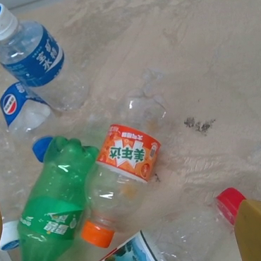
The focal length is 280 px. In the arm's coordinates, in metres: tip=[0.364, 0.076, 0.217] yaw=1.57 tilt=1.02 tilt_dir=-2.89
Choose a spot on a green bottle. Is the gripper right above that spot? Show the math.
Green bottle: pixel (58, 207)
Going straight down, the gripper lands at: (200, 245)
Offset right in the picture ≈ -0.127 m
Offset up in the picture ≈ 0.035 m
Picture right, in the arm's axes = (cos(yaw), sin(yaw)) = (cos(1.57), sin(1.57)) = (0.001, 1.000)
Picture up, in the arm's axes = (-sin(yaw), cos(yaw)) = (-1.000, 0.001)
Move = offset right · picture right + offset up · picture up = -0.127 · (0.001, 1.000) + 0.035 · (-1.000, 0.001) = (-0.035, -0.127) m
Target = tip + move = (0.364, 0.076) + (-0.035, -0.127) = (0.329, -0.051) m
Length of the move = √((-0.035)² + (-0.127)²) = 0.132 m
Lined up (within 0.02 m)? 0.132 ≥ 0.02, so no
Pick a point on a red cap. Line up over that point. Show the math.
Red cap: pixel (231, 201)
Going straight down, the gripper lands at: (200, 245)
Offset right in the picture ≈ 0.034 m
Offset up in the picture ≈ 0.031 m
Picture right, in the arm's axes = (cos(yaw), sin(yaw)) = (cos(1.57), sin(1.57)) = (0.001, 1.000)
Picture up, in the arm's axes = (-sin(yaw), cos(yaw)) = (-1.000, 0.001)
Move = offset right · picture right + offset up · picture up = 0.034 · (0.001, 1.000) + 0.031 · (-1.000, 0.001) = (-0.031, 0.034) m
Target = tip + move = (0.364, 0.076) + (-0.031, 0.034) = (0.333, 0.110) m
Length of the move = √((-0.031)² + 0.034²) = 0.046 m
Already lined up (within 0.02 m)? 0.046 ≥ 0.02, so no
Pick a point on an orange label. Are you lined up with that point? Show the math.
Orange label: pixel (125, 157)
Going straight down, the gripper lands at: (200, 245)
Offset right in the picture ≈ -0.052 m
Offset up in the picture ≈ 0.074 m
Picture right, in the arm's axes = (cos(yaw), sin(yaw)) = (cos(1.57), sin(1.57)) = (0.001, 1.000)
Picture up, in the arm's axes = (-sin(yaw), cos(yaw)) = (-1.000, 0.001)
Move = offset right · picture right + offset up · picture up = -0.052 · (0.001, 1.000) + 0.074 · (-1.000, 0.001) = (-0.074, -0.052) m
Target = tip + move = (0.364, 0.076) + (-0.074, -0.052) = (0.290, 0.024) m
Length of the move = √((-0.074)² + (-0.052)²) = 0.090 m
Lined up (within 0.02 m)? 0.090 ≥ 0.02, so no
